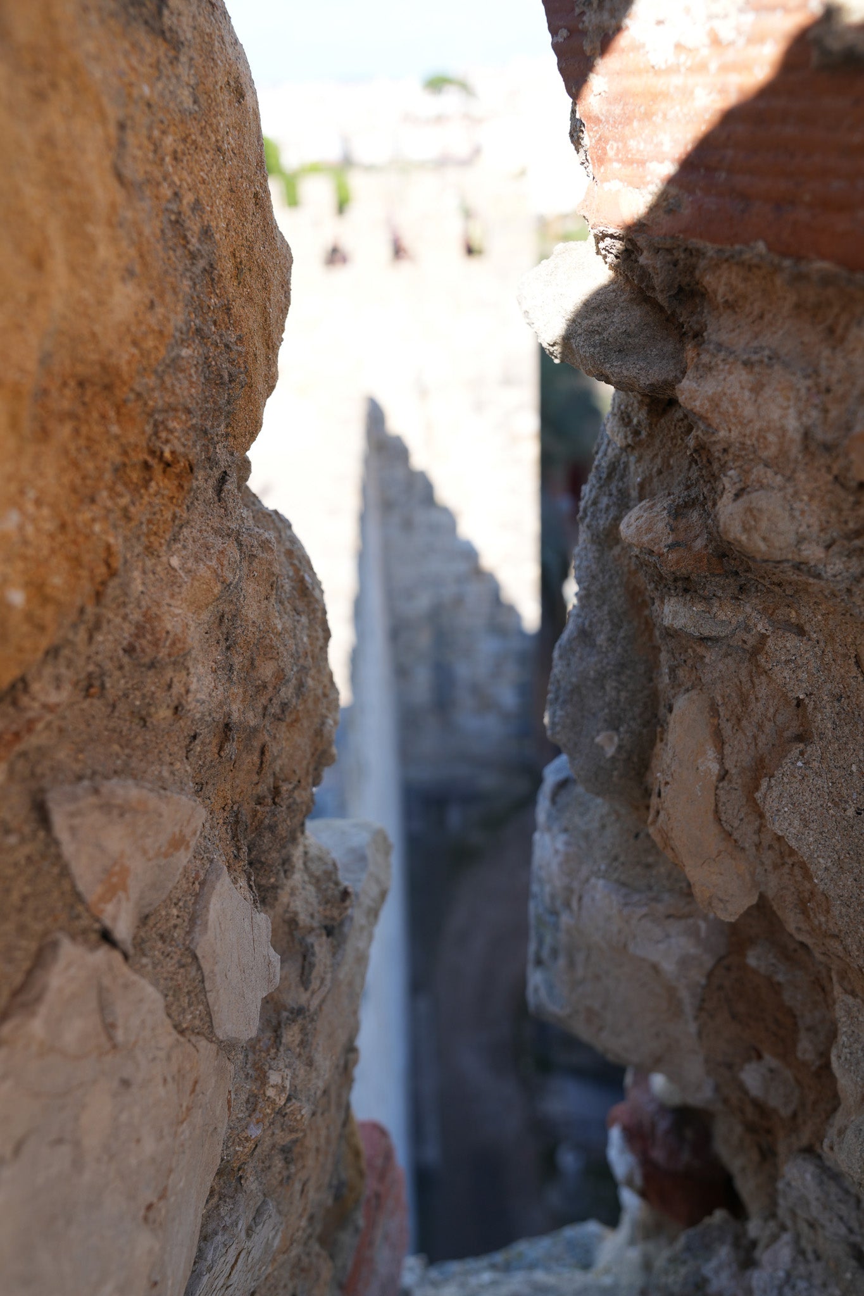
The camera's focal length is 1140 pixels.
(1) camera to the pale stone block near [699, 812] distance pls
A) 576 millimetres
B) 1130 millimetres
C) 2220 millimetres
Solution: A
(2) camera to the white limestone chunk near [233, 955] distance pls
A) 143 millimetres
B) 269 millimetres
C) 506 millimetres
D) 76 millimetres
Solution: C
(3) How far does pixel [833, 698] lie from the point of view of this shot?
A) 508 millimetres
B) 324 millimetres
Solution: A
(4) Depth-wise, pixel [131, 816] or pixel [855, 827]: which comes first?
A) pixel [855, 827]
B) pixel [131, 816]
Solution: B
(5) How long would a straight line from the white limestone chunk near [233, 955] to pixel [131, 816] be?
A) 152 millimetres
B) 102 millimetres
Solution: B
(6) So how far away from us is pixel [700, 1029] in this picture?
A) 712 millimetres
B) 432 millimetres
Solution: A
